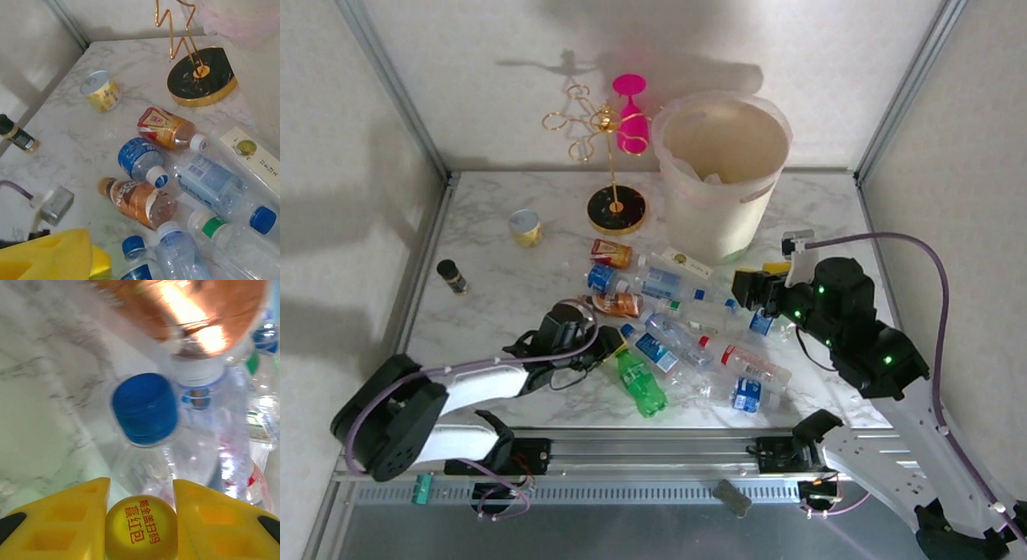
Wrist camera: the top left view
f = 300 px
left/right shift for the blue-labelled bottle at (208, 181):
1.1 in right
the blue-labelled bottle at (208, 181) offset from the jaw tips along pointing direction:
10.7 in
